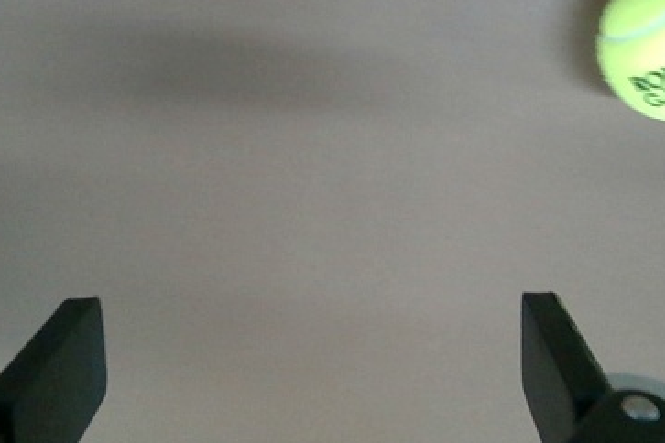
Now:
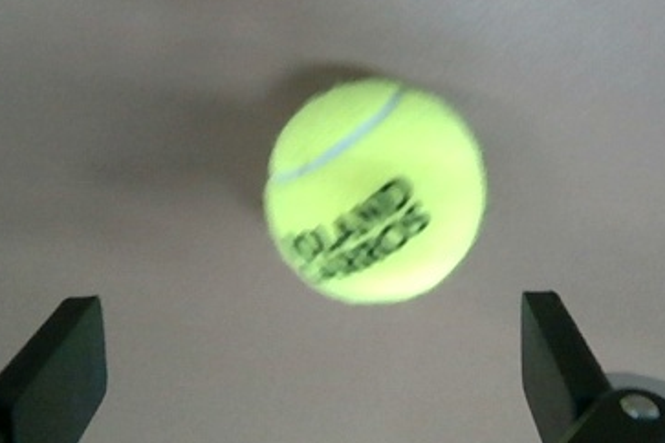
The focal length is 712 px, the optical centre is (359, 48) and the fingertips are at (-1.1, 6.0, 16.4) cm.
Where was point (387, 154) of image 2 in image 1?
out of view
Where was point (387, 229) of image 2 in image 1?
out of view
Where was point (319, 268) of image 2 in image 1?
out of view
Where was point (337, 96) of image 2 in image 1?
out of view
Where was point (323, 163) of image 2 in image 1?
[663, 22]
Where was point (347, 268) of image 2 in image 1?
out of view
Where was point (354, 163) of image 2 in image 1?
out of view
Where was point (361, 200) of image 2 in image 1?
out of view
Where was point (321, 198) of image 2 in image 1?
out of view
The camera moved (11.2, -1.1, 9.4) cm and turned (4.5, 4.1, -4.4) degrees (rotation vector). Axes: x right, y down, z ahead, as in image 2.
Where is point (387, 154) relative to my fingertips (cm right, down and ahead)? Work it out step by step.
Match in image 1: out of view, so can't triangulate
Depth by eye ≈ 19.6 cm
Right of the camera = (x - centre x) * depth / focal length = (387 - 359) * 19.6 / 712 = 0.8 cm
Down from the camera = (y - centre y) * depth / focal length = (154 - 48) * 19.6 / 712 = 2.9 cm
Offset = (right, down, depth) - fingertips = (0.8, 2.9, 19.6) - (-1.1, 6.0, 16.4) = (1.9, -3.1, 3.2) cm
Between the fingers? no
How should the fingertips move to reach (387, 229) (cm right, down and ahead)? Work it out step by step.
Match in image 1: out of view, so can't triangulate
Depth by eye ≈ 19.4 cm
Right of the camera = (x - centre x) * depth / focal length = (387 - 359) * 19.4 / 712 = 0.8 cm
Down from the camera = (y - centre y) * depth / focal length = (229 - 48) * 19.4 / 712 = 4.9 cm
Offset = (right, down, depth) - fingertips = (0.8, 4.9, 19.4) - (-1.1, 6.0, 16.4) = (1.9, -1.1, 3.0) cm
Between the fingers? no
